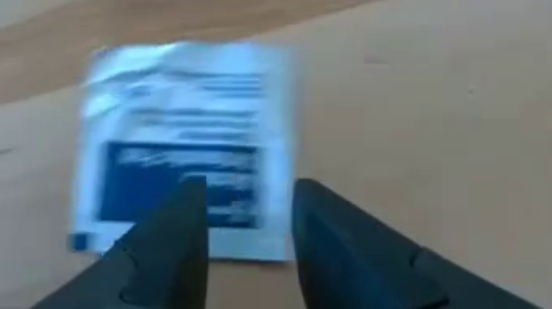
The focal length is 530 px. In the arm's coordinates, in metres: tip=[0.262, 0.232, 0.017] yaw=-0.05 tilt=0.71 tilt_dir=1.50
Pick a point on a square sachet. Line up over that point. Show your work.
Square sachet: at (180, 147)
Where the gripper would land: (253, 216)
Offset right in the picture ≈ -0.017 m
Offset up in the picture ≈ 0.016 m
Picture right, in the arm's axes = (cos(yaw), sin(yaw)) = (cos(-0.05), sin(-0.05)) = (0.999, -0.050)
Picture up, in the arm's axes = (-sin(yaw), cos(yaw)) = (0.050, 0.999)
Move = offset right × picture right + offset up × picture up = -0.017 × (0.999, -0.050) + 0.016 × (0.050, 0.999) = (-0.016, 0.017) m
Goal = tip + move = (0.262, 0.232) + (-0.016, 0.017) = (0.246, 0.249) m
Length of the move = √((-0.016)² + 0.017²) = 0.023 m
Already lined up (within 0.02 m)? 0.023 ≥ 0.02, so no
